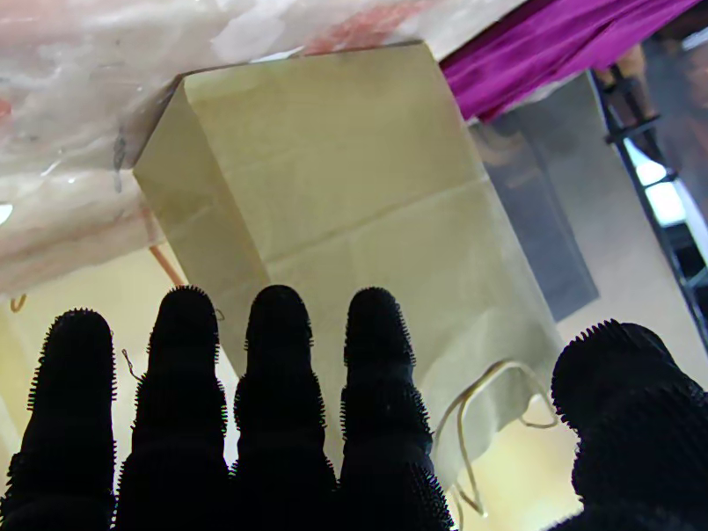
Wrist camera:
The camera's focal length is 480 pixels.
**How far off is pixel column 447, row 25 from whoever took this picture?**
I'd estimate 36.3 centimetres.

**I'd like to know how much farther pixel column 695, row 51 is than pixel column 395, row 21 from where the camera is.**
Around 134.6 centimetres, I think.

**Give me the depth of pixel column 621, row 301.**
Roughly 102.5 centimetres.

